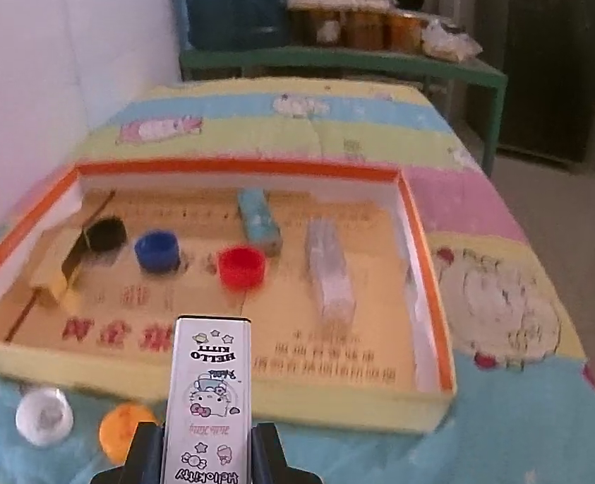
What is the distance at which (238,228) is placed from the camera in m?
0.33

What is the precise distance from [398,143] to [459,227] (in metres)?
0.18

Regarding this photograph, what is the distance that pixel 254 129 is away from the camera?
1.715 ft

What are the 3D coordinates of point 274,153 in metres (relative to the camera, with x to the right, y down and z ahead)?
(-0.022, -0.094, 0.459)

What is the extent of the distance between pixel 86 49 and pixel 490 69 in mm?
930

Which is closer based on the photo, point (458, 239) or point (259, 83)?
point (458, 239)

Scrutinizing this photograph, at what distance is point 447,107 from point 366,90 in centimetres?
164.3

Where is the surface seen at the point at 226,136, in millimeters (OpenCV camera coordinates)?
(-80, -127, 503)

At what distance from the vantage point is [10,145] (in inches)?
15.25

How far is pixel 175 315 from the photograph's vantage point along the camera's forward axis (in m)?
0.25

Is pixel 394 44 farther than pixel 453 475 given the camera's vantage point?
Yes

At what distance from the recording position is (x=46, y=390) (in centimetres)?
18.9

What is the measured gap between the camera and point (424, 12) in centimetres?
194.4

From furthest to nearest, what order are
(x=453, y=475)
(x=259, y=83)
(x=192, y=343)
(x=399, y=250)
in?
(x=259, y=83)
(x=399, y=250)
(x=453, y=475)
(x=192, y=343)

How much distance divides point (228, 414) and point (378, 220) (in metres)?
0.26

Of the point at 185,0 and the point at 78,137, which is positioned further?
the point at 185,0

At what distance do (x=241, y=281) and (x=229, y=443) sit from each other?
16.6 centimetres

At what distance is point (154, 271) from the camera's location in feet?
0.92

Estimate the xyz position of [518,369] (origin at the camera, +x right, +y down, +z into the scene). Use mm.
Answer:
(137, 69, 232)

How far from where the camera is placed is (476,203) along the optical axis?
15.53 inches

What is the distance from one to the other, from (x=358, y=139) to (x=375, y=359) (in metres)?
0.33

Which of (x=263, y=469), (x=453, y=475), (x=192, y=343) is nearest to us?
(x=263, y=469)

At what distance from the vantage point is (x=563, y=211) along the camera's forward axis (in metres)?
1.56
